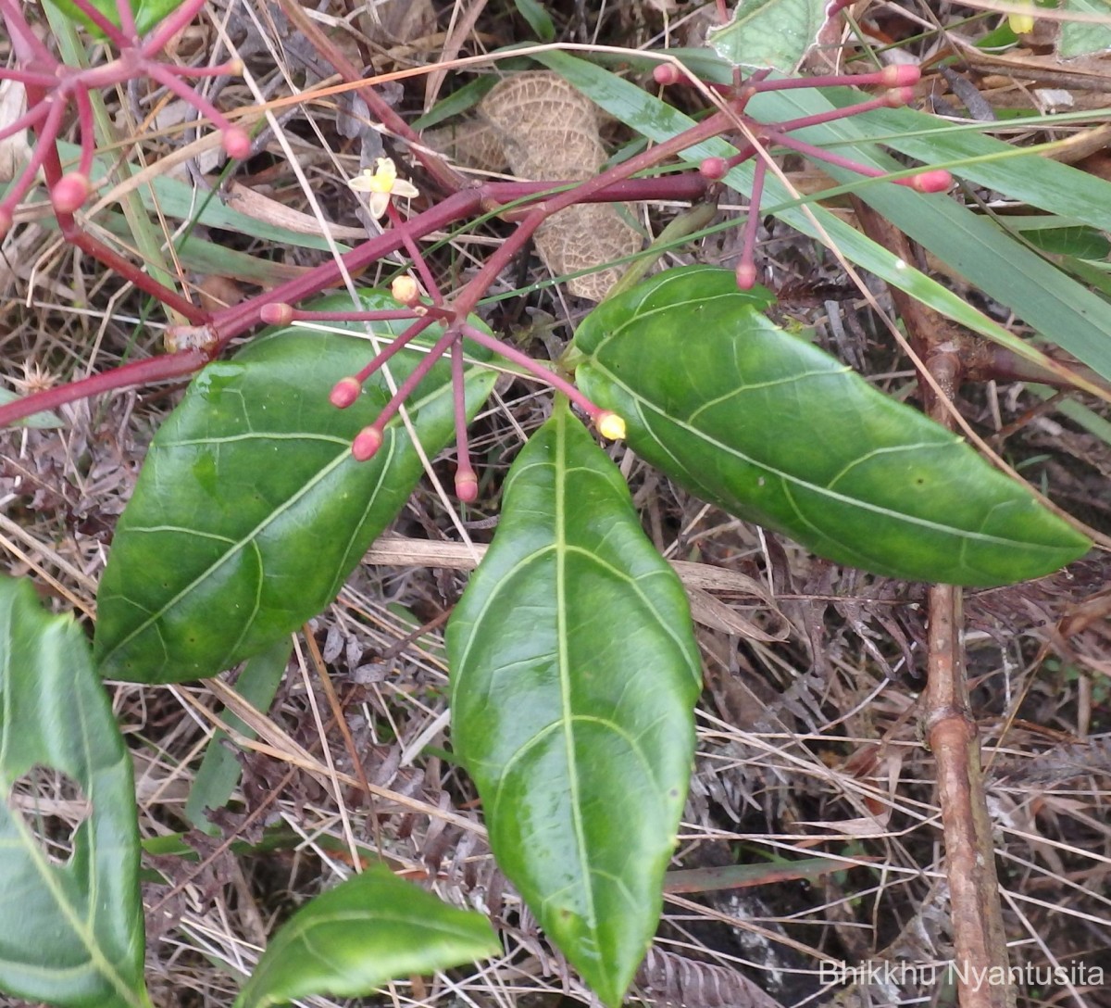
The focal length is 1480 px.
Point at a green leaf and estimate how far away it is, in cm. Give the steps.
Position in the image: (806, 439)
Opposite edges: (589, 319), (1046, 573)
Apparent size = sqrt((1046 - 589)^2 + (573 - 319)^2) = 523 px
True size ≈ 9.0 cm
Distance from the camera = focal length * true size / apparent size = 1480 * 9.0 / 523 = 25.5 cm
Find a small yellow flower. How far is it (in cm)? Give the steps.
Position in the image: (382, 185)
Opposite edges: (348, 182), (418, 193)
Apparent size = sqrt((418 - 348)^2 + (193 - 182)^2) = 71 px
True size ≈ 1.2 cm
Distance from the camera = focal length * true size / apparent size = 1480 * 1.2 / 71 = 25.0 cm
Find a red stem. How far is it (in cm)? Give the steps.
Position in the image: (460, 415)
Opposite edges: (456, 340), (465, 478)
Apparent size = sqrt((465 - 456)^2 + (478 - 340)^2) = 138 px
True size ≈ 2.3 cm
Distance from the camera = focal length * true size / apparent size = 1480 * 2.3 / 138 = 24.7 cm
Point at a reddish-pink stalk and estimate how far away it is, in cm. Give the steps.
Position in the image: (579, 196)
Opposite edges: (452, 301), (723, 112)
Apparent size = sqrt((723 - 452)^2 + (301 - 112)^2) = 330 px
True size ≈ 6.1 cm
Distance from the camera = focal length * true size / apparent size = 1480 * 6.1 / 330 = 27.4 cm
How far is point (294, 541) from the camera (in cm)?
27.6
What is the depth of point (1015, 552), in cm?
24.7
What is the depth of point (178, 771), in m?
0.366
